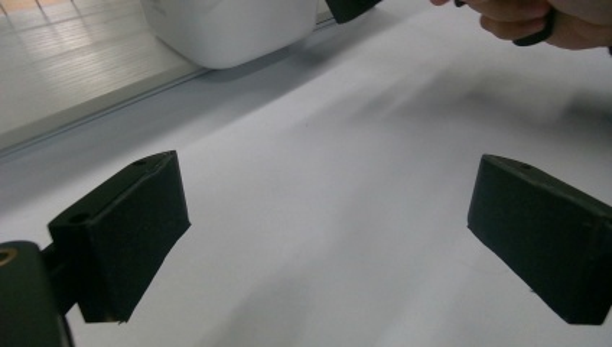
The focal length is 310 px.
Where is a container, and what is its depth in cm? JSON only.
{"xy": [233, 29], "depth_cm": 20.9}
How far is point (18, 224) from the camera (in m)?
0.155
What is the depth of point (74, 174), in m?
0.177
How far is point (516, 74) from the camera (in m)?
0.290
